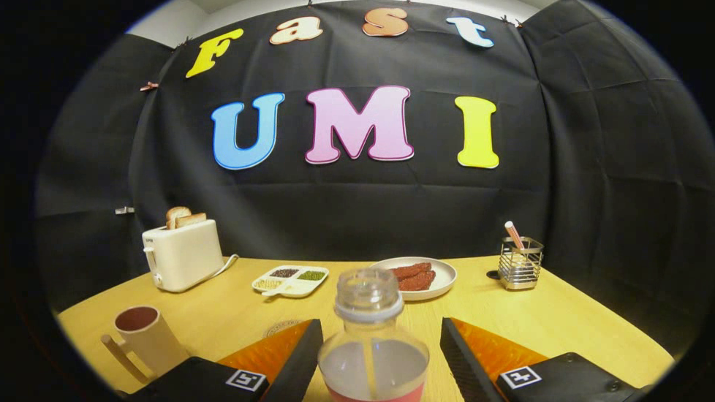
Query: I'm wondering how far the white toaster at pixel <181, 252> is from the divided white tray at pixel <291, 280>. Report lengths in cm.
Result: About 28.0 cm
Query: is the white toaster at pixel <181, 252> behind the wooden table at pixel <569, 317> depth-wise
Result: Yes
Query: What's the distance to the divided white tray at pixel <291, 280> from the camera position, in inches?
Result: About 18.3 in
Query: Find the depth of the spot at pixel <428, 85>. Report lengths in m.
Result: About 0.705 m
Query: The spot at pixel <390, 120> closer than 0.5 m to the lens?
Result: No
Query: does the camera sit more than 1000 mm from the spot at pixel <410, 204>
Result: No
